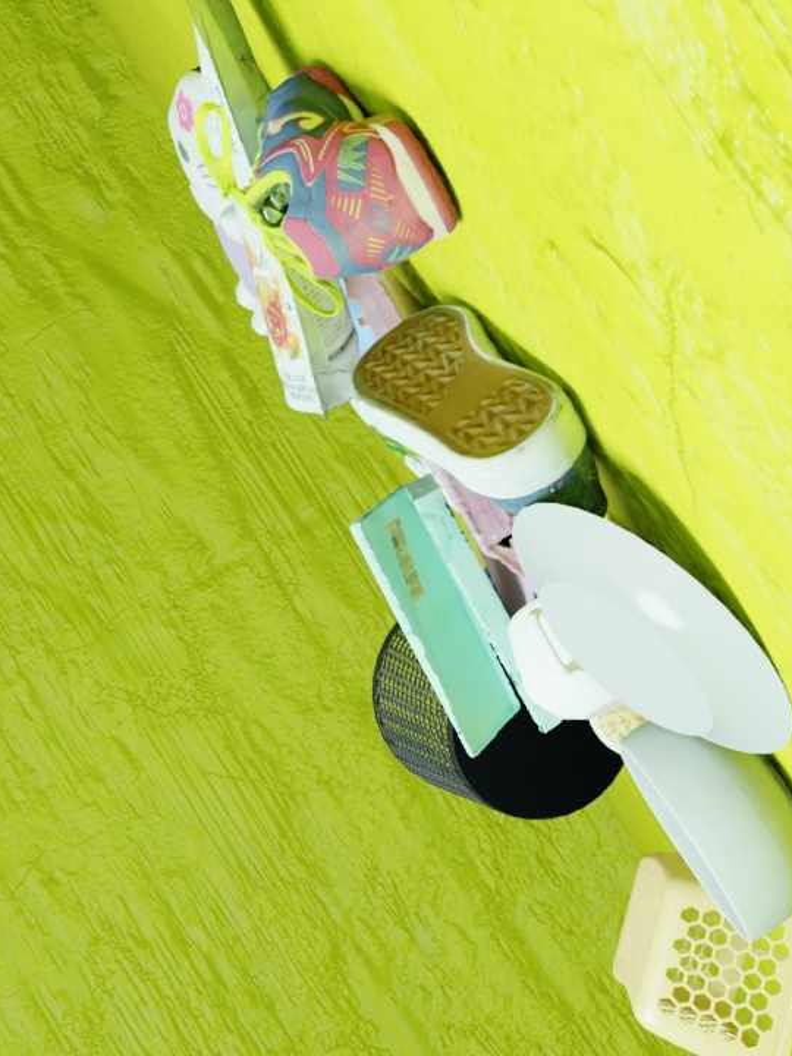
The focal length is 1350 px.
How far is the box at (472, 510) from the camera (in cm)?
90.8
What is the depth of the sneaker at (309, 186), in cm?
71.1
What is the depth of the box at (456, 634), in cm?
91.4
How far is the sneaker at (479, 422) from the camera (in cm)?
74.4
